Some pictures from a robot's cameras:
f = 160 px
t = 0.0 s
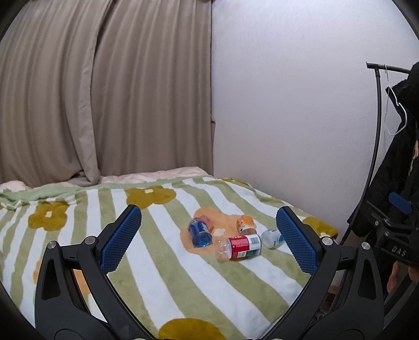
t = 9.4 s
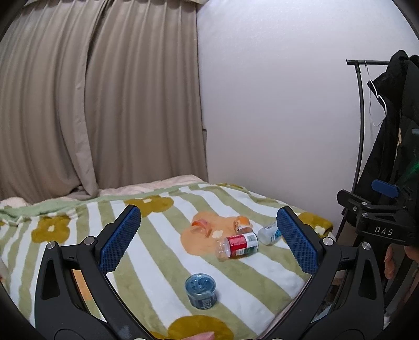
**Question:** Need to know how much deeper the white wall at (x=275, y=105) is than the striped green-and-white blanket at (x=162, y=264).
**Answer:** 35.4 cm farther.

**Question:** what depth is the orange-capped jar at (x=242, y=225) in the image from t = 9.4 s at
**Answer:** 53.1 cm from the camera.

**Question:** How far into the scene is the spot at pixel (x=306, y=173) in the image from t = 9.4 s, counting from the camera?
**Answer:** Close to 71.0 cm.

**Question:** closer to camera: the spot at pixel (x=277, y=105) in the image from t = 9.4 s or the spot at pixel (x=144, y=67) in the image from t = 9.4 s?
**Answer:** The spot at pixel (x=277, y=105) in the image from t = 9.4 s, I think.

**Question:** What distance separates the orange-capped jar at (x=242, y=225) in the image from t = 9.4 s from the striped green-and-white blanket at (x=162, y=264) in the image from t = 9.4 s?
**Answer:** It comes to 30.5 cm.

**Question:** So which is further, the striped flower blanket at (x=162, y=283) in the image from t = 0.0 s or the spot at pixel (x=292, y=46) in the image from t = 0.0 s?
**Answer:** Probably the spot at pixel (x=292, y=46) in the image from t = 0.0 s.

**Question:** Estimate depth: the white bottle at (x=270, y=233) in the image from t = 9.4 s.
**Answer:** Around 46.8 cm.

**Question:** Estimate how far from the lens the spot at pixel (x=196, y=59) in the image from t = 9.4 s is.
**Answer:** Roughly 118.4 cm from the viewpoint.

